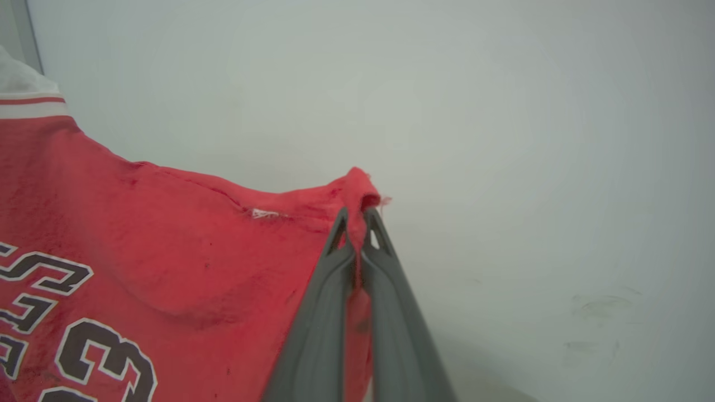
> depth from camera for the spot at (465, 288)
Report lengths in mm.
503
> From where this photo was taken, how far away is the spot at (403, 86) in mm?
424
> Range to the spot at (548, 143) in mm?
379
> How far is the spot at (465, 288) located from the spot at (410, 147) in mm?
282
